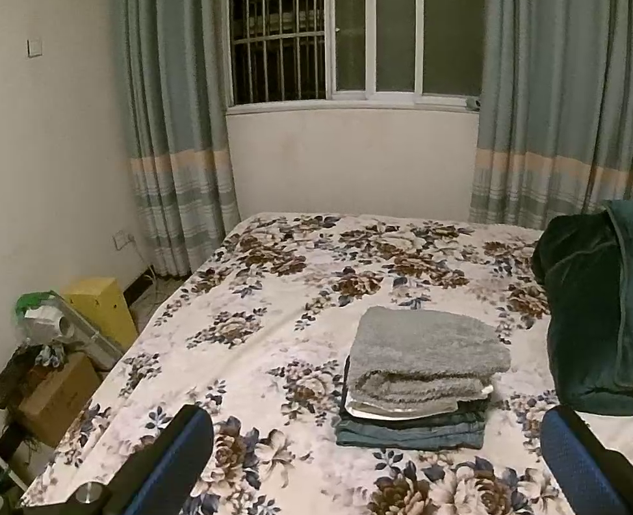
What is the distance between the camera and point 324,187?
about 217.5 centimetres
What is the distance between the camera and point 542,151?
about 160.4 centimetres
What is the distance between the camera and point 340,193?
about 215.8 centimetres
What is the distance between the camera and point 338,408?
about 88.9 centimetres
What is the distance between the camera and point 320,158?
about 211.3 centimetres
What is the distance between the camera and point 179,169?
about 219.8 centimetres
